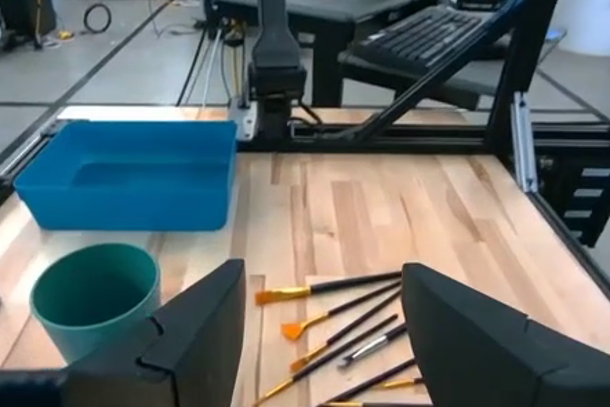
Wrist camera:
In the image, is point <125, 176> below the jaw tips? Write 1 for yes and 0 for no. 0.
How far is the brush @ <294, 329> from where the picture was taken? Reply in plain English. From the lens, the brush @ <294, 329> is about 42.9 centimetres away.
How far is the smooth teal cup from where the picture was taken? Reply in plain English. From the lens, the smooth teal cup is about 35.1 centimetres away.
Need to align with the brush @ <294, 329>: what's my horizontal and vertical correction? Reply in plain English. You point straight at the brush @ <294, 329> after moving 0.1 centimetres to the left and 20.6 centimetres down.
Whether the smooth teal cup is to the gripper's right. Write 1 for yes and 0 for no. 0
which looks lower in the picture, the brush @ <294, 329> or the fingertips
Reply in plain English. The brush @ <294, 329> is lower in the picture.
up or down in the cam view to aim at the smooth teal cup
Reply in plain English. For pointing at the smooth teal cup, the required shift in the wrist image is down.
